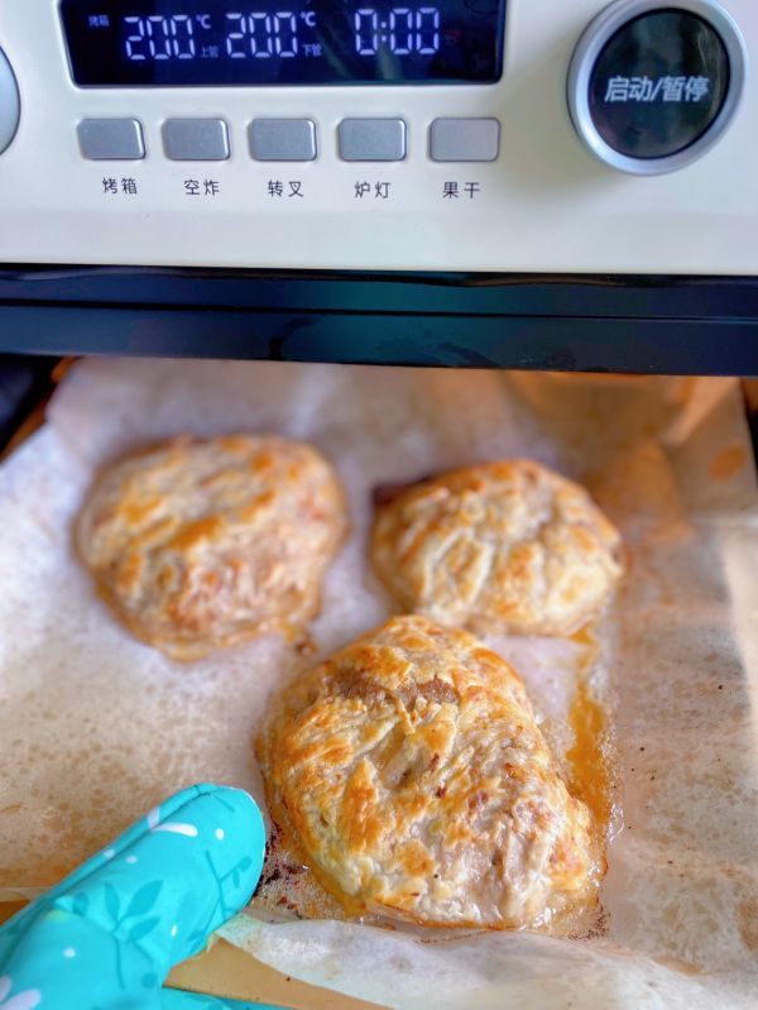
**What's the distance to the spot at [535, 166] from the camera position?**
Approximately 0.374 meters.

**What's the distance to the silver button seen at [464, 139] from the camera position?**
Approximately 0.371 meters.

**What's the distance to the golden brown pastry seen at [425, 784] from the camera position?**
Approximately 0.447 meters.

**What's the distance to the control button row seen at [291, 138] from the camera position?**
Approximately 0.376 meters.

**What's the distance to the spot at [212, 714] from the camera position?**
Approximately 0.510 meters.

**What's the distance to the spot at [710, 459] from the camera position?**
Approximately 0.576 meters.

